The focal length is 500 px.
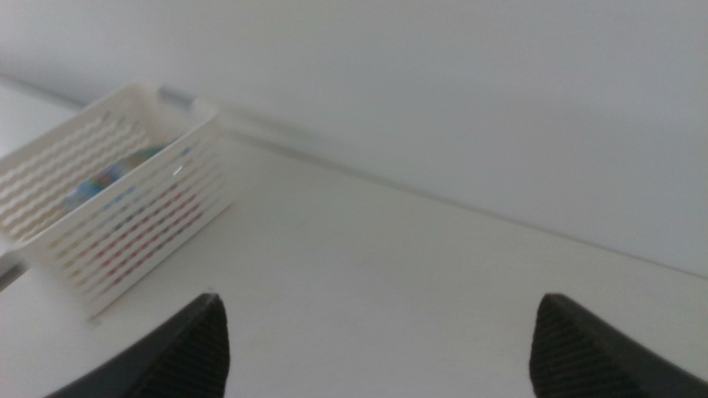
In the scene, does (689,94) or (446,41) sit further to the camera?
(446,41)

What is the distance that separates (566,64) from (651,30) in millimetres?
73

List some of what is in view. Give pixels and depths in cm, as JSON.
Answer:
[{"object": "dustbin", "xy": [123, 222], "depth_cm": 56.0}]

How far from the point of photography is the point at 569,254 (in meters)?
0.576

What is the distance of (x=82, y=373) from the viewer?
526mm

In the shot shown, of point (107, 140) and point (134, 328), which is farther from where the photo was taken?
point (107, 140)

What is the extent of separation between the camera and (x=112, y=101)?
0.681 m

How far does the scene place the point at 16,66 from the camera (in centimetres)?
112.6

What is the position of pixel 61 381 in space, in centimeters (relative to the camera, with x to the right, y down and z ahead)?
(-29.6, 18.7, 52.0)

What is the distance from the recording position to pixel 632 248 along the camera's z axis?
0.564 metres

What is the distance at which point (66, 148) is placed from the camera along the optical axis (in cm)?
65.3

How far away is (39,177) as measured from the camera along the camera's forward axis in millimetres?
637

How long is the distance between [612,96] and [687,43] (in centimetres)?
7.4

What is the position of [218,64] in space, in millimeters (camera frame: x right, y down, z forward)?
(-189, -201, 737)

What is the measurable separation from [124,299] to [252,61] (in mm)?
351

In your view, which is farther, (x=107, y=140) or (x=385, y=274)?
(x=107, y=140)

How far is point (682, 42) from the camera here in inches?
15.99

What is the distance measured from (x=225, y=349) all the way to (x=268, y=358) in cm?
42.2
